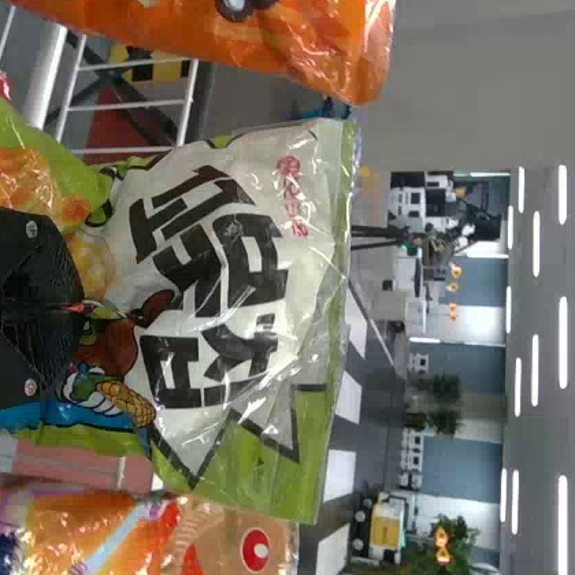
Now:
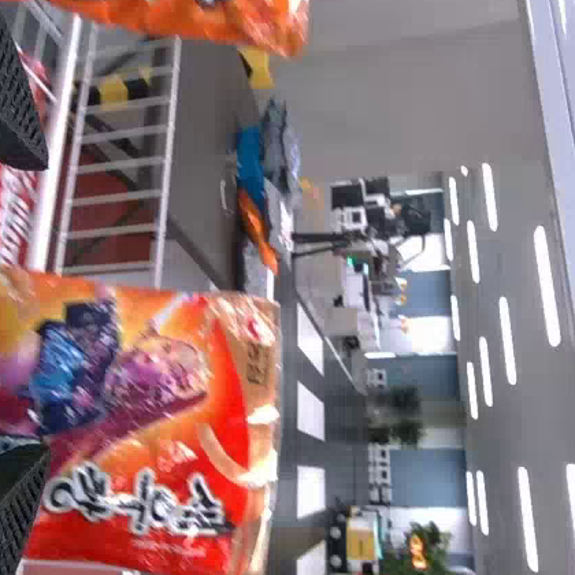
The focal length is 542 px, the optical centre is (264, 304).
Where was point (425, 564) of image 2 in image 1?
[448, 559]
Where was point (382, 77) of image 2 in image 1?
[463, 58]
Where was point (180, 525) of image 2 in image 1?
out of view
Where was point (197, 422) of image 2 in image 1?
out of view
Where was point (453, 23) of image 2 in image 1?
[556, 1]
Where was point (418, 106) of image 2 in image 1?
[500, 93]
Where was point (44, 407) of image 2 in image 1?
out of view
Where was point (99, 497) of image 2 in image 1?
out of view
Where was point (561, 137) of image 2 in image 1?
out of view
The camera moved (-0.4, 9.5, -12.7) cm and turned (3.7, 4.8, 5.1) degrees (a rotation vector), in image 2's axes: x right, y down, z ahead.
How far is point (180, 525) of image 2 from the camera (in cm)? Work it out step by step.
In image 1: out of view, so can't triangulate
Depth by eye ≈ 26.9 cm
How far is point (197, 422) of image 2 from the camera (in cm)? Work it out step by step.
In image 1: out of view, so can't triangulate
Depth by eye ≈ 28.7 cm
